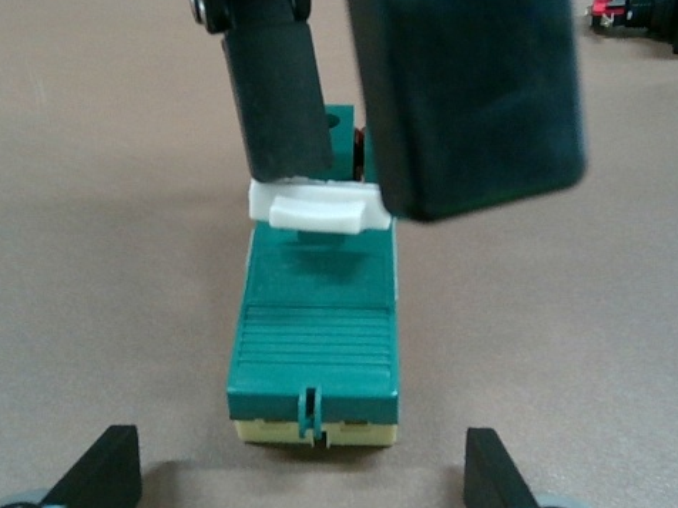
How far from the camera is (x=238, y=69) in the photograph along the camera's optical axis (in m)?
0.140

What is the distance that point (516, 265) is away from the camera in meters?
0.199

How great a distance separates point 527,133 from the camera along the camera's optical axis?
0.085 meters

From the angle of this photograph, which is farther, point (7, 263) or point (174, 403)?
point (7, 263)

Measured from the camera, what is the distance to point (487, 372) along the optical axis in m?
0.169

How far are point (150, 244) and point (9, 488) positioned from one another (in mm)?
93

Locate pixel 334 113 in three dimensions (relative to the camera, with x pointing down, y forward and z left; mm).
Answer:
(-47, 184, 2)

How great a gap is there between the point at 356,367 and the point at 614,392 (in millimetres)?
82

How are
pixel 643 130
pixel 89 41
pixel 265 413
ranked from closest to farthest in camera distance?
pixel 265 413
pixel 643 130
pixel 89 41

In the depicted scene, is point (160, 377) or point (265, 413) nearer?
point (265, 413)

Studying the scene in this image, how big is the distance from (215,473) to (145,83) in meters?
0.217

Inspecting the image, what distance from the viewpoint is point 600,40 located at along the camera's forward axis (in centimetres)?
31.7

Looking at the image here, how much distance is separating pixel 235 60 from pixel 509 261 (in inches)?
4.68

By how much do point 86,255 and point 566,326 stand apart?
172 millimetres

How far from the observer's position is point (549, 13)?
80mm

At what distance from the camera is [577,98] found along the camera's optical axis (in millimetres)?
85

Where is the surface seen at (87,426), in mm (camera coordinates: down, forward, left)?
(50, 159, 73)

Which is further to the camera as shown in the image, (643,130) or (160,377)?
(643,130)

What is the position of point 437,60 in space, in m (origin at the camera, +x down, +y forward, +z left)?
(-0.028, 0.080, -0.014)

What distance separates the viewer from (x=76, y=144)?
0.833 feet

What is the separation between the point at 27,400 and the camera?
0.540ft

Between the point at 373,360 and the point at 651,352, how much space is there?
9.6 centimetres

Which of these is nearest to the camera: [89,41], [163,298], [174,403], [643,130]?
[174,403]
